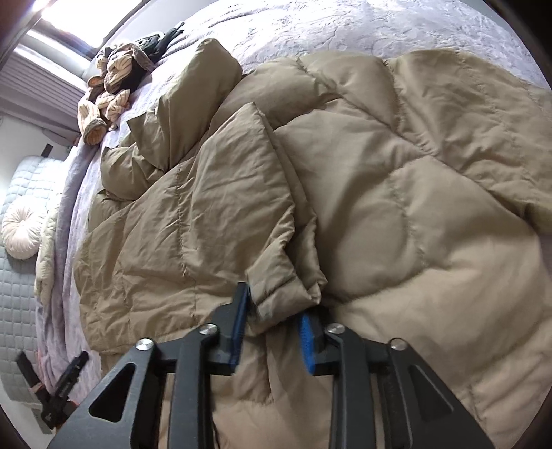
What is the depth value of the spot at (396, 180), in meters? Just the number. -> 0.10
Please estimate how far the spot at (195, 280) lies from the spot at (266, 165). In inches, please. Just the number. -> 3
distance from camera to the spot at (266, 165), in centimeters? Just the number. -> 10
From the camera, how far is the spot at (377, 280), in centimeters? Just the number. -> 9
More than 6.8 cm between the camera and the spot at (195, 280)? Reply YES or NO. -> YES
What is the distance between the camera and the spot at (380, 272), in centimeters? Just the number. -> 9
